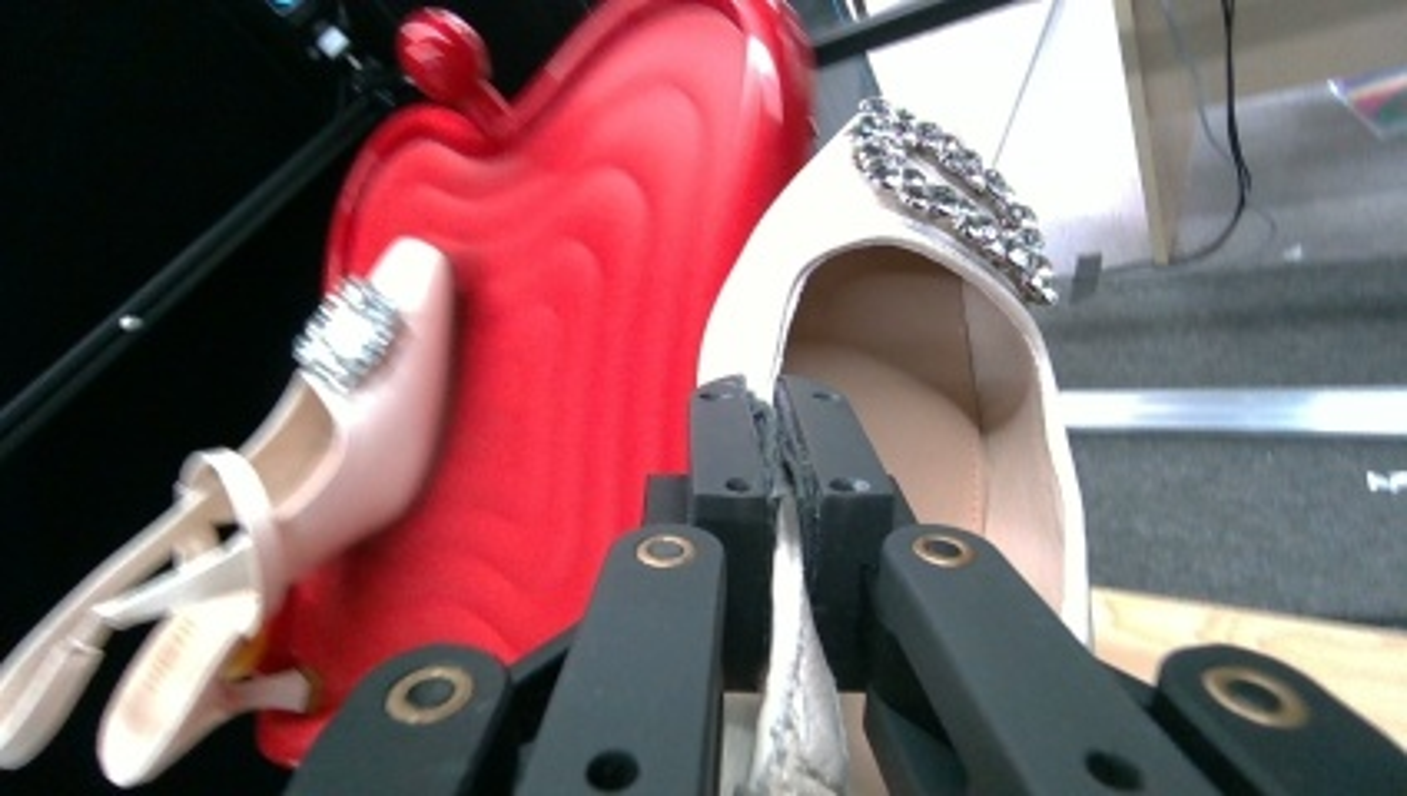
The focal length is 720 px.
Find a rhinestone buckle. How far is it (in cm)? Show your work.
Position in the image: (343, 339)
Edges: (319, 379), (380, 293)
Apparent span = sqrt((380 - 319)^2 + (379 - 293)^2) = 105 px
Physical span: about 4.1 cm
Depth = focal length * physical span / apparent span = 720 * 4.1 / 105 = 28.1 cm
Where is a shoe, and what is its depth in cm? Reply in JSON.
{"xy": [887, 273], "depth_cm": 16.4}
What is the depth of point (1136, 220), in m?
1.559
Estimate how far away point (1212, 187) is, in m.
1.368
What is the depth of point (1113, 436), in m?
1.258
